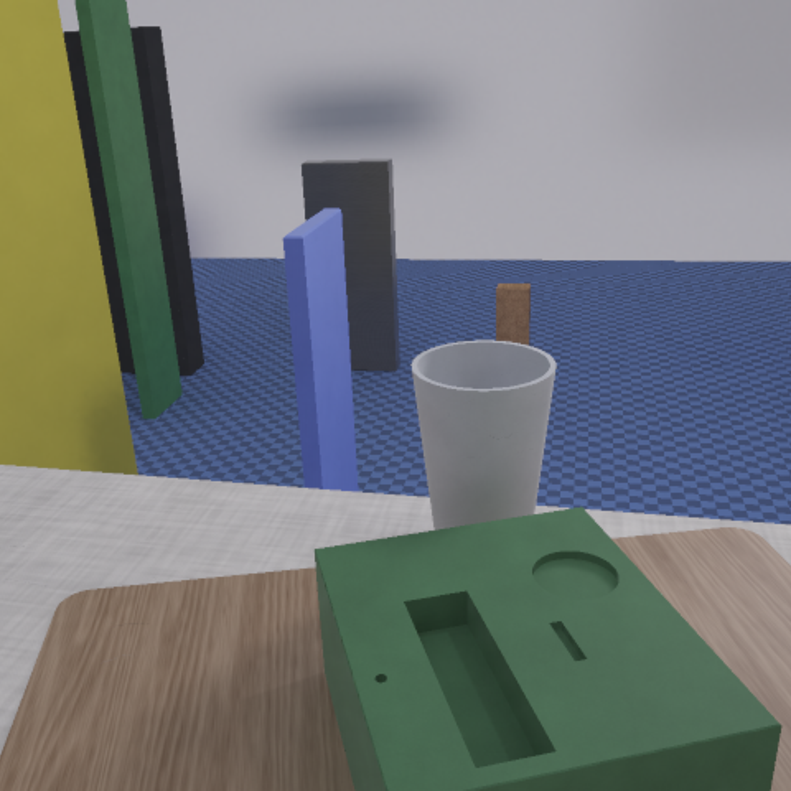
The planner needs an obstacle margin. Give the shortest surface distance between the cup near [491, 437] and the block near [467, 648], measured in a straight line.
5 centimetres.
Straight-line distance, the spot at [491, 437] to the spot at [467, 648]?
13 centimetres.
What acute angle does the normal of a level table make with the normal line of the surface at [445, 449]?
84 degrees.
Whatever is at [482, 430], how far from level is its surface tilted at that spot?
84 degrees.
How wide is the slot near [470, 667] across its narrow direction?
3 centimetres.
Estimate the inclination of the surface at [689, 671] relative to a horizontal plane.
0 degrees.
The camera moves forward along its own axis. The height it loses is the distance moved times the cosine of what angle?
67 degrees.
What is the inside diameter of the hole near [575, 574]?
3 centimetres.
